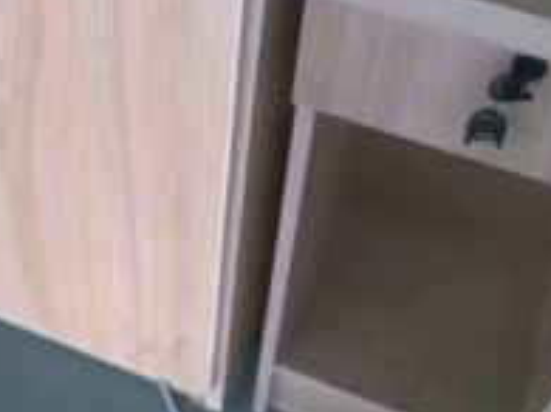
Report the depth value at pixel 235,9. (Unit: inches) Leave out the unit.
22.9
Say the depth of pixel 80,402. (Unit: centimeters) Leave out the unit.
106.9
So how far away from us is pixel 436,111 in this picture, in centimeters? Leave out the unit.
60.8
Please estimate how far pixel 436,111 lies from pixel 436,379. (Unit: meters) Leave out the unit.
0.462
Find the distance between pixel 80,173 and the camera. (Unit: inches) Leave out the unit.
30.4
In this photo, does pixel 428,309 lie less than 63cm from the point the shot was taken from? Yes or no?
No
